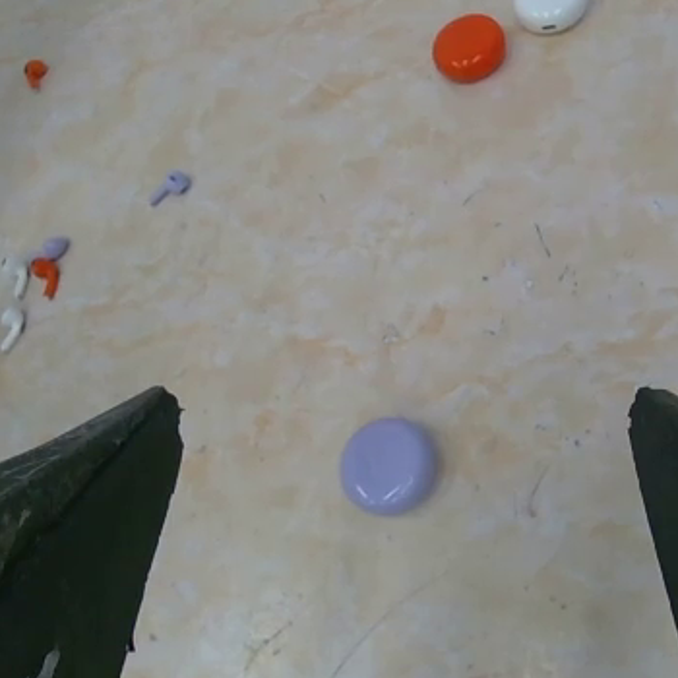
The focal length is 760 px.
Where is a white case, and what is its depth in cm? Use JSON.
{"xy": [549, 0], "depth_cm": 49.1}
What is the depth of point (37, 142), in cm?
62.4
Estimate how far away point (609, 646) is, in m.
0.33
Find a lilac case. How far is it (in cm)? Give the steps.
Location: (388, 465)
Opposite edges: (390, 417), (390, 516)
Apparent span = 516 − 417 = 99 px
Real span ≈ 4.9 cm
Distance = focal length × real span ÷ apparent span = 760 × 4.9 ÷ 99 = 37.6 cm
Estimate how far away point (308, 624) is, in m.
0.37
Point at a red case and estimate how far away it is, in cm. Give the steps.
Location: (471, 47)
Opposite edges: (432, 48), (504, 48)
Apparent span = 504 − 432 = 72 px
Real span ≈ 4.8 cm
Distance = focal length × real span ÷ apparent span = 760 × 4.8 ÷ 72 = 50.7 cm
